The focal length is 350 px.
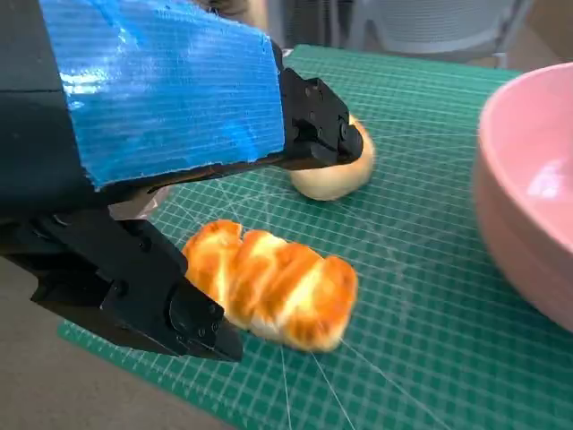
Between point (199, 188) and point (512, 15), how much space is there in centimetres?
86.9

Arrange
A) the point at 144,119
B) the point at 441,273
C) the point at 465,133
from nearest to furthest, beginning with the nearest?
the point at 144,119 < the point at 441,273 < the point at 465,133

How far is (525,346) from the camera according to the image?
0.204 meters

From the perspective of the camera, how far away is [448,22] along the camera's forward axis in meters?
0.790

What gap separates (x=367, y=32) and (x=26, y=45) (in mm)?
928

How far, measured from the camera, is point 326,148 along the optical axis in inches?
4.73

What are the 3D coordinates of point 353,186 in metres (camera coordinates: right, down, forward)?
(0.053, -0.024, 0.275)

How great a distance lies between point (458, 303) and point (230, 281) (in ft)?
0.478

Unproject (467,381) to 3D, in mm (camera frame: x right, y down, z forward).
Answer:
(102, 92, 194)

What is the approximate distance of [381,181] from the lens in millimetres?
298

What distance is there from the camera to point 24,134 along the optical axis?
4.9 centimetres

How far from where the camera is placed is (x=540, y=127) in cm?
22.4

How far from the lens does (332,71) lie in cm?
41.8

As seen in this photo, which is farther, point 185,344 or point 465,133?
point 465,133

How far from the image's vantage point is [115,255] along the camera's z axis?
0.075 meters

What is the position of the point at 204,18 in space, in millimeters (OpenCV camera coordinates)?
(-16, -39, 68)

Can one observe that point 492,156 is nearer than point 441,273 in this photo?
Yes

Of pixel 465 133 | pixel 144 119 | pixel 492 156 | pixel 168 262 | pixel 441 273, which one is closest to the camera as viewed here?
pixel 144 119

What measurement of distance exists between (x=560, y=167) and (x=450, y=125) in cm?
11.3

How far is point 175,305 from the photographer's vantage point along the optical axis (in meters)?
0.087

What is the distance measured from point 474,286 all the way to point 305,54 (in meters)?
0.348

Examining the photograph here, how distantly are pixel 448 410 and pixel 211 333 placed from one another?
0.157 meters
